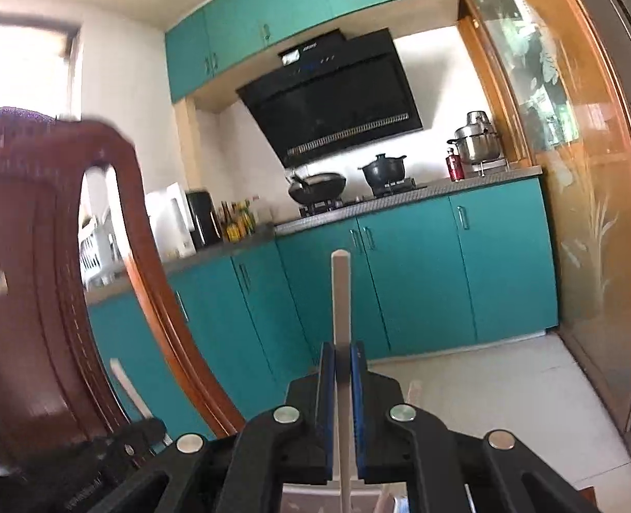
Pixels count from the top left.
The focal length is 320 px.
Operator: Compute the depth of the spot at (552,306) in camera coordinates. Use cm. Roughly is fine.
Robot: ~116 centimeters.
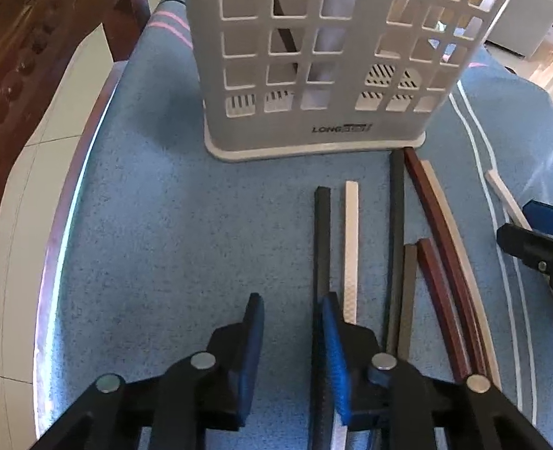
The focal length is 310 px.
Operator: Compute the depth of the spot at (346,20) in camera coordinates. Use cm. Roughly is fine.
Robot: ~9 centimeters.
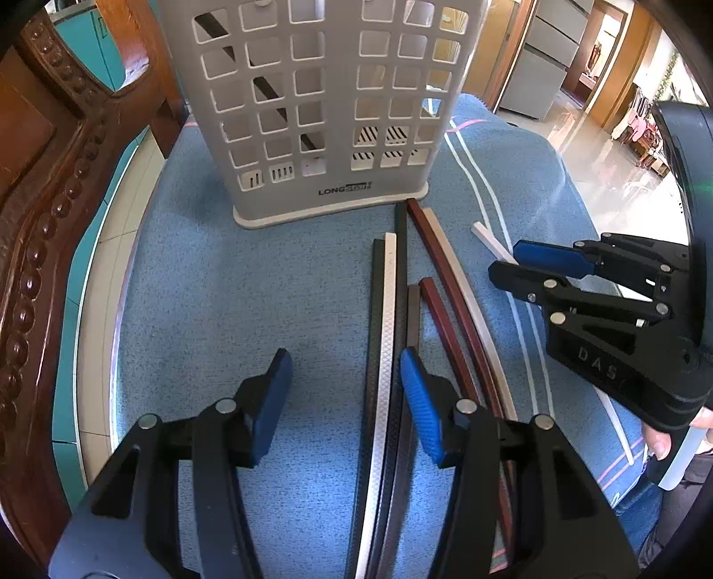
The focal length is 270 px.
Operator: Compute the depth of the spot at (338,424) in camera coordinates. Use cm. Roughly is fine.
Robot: ~11 centimeters.
